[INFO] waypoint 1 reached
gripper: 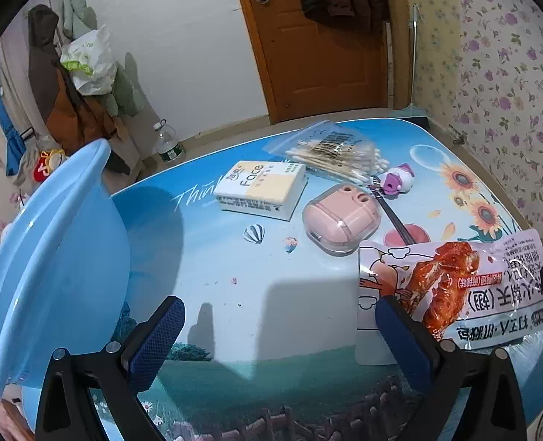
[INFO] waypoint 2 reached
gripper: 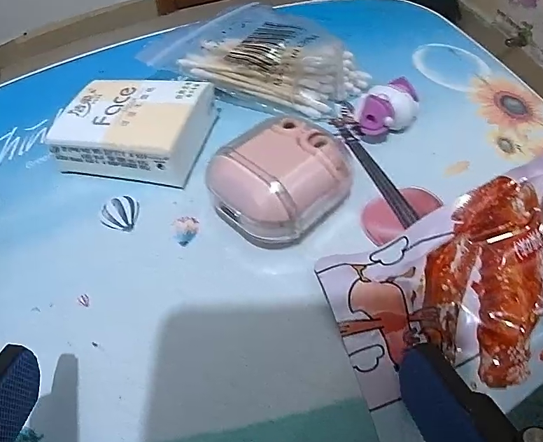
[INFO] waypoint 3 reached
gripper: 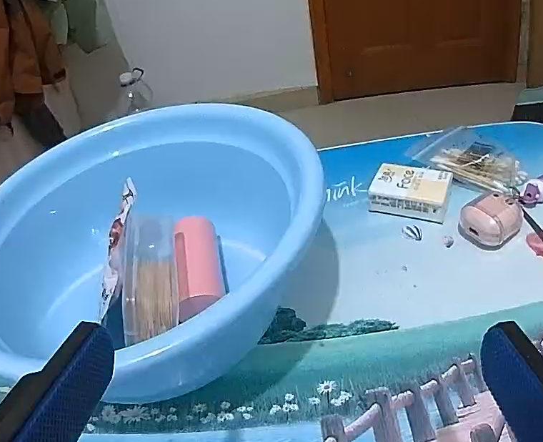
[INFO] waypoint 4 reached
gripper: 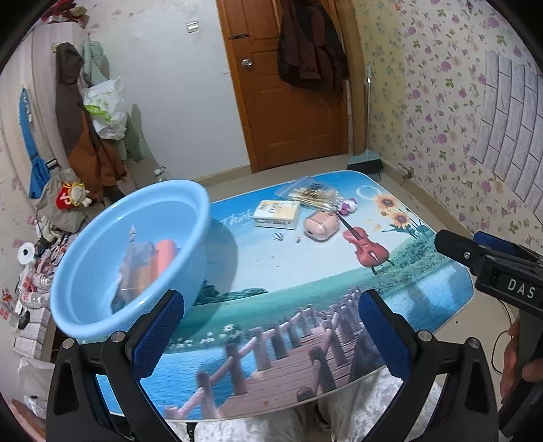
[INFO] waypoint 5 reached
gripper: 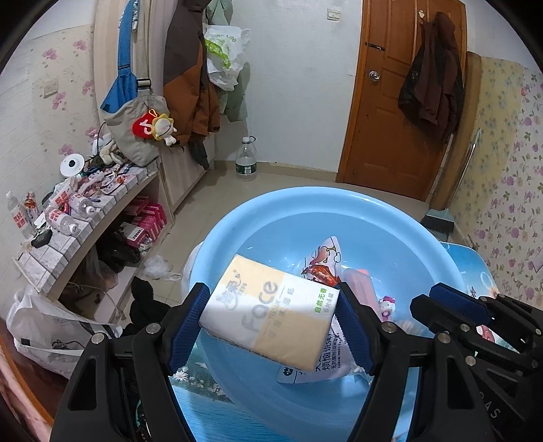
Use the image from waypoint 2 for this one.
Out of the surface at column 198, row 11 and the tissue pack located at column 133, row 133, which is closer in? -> the tissue pack located at column 133, row 133
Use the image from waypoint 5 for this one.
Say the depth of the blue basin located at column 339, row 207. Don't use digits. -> twenty-five centimetres
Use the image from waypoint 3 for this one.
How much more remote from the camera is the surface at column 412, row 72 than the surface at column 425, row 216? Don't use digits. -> one hundred thirty-two centimetres
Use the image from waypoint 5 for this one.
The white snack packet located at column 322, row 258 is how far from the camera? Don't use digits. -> twenty-three centimetres
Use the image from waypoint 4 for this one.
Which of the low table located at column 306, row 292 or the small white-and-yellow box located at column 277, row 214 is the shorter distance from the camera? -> the low table
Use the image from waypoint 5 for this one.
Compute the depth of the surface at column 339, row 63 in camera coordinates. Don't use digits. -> ninety-nine centimetres
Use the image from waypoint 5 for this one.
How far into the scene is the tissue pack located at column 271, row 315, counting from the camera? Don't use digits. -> ten centimetres
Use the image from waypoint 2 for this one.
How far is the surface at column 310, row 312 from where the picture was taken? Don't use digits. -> fourteen centimetres
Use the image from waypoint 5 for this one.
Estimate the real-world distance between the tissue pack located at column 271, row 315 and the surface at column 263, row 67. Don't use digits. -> one hundred fifty-one centimetres
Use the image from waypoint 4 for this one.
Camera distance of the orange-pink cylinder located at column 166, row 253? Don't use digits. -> twenty-six centimetres
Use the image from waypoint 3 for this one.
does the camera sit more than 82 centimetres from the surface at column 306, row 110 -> yes
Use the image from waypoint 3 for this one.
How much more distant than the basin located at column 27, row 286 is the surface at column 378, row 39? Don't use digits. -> one hundred twenty-seven centimetres
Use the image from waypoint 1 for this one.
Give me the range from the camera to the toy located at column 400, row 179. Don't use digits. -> fifteen centimetres
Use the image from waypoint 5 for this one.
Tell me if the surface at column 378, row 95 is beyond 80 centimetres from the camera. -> yes
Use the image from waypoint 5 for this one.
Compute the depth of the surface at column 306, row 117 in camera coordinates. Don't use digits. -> one hundred thirty centimetres
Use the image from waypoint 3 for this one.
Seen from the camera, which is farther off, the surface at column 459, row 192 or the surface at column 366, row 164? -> the surface at column 366, row 164
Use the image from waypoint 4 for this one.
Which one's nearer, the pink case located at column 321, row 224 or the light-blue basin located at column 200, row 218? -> the light-blue basin
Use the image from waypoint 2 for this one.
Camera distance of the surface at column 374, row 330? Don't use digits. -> thirteen centimetres
